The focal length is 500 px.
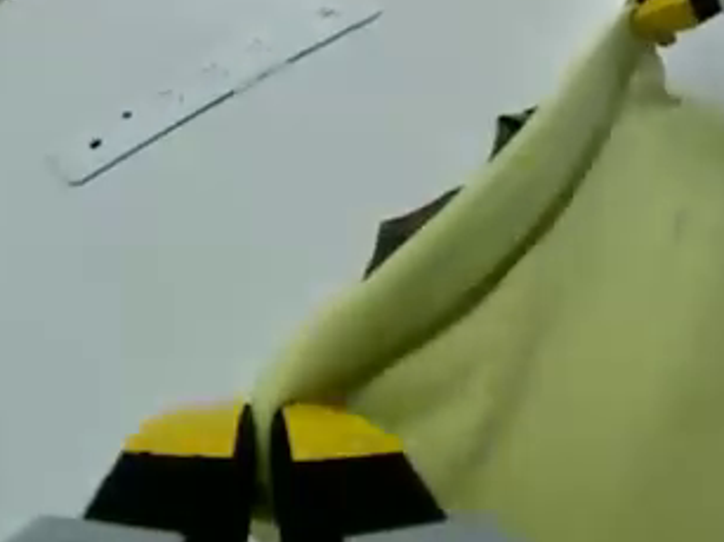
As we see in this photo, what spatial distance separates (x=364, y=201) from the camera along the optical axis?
253 mm

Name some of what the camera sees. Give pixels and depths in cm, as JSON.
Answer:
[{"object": "yellow garment", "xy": [611, 326], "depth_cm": 19.1}]

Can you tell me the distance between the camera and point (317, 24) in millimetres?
385

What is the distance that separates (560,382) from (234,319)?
0.446ft

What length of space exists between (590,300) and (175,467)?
175mm

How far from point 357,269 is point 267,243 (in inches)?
1.81

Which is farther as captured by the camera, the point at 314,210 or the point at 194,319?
the point at 314,210

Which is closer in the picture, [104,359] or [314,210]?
[104,359]

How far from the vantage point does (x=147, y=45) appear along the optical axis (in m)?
0.385

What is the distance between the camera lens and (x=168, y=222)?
0.247m

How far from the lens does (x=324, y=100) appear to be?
1.027 ft

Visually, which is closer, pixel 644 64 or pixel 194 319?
pixel 194 319

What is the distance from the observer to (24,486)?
0.153 meters

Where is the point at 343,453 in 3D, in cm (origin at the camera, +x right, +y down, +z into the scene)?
(-0.3, 3.8, 9.8)

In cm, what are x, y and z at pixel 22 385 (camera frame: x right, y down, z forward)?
(-14.8, 5.7, 18.3)

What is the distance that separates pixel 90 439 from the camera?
0.170 meters

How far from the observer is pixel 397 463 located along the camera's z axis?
0.095m

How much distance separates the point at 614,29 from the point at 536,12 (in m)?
0.173
